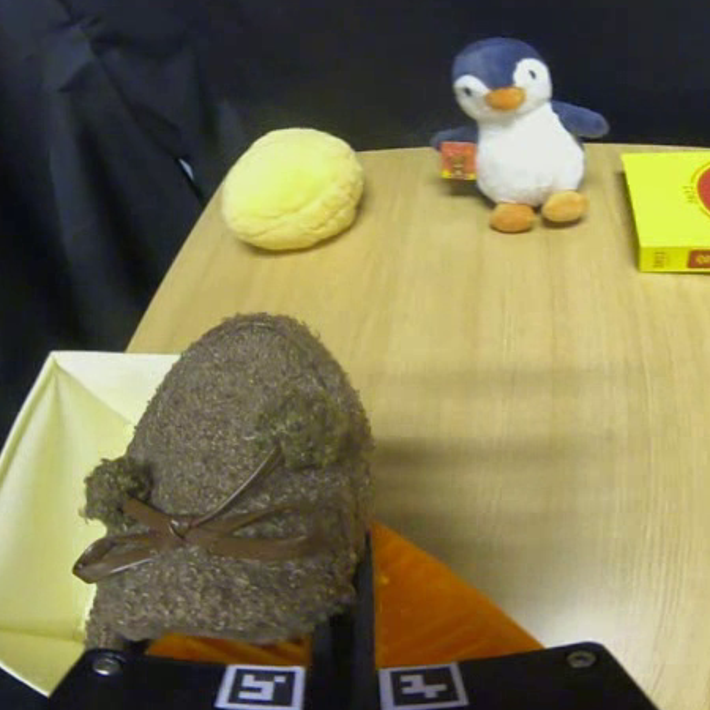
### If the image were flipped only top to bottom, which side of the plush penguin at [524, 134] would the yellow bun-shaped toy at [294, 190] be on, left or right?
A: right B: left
B

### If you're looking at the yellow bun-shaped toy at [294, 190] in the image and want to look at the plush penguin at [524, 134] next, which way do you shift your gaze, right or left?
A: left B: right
B

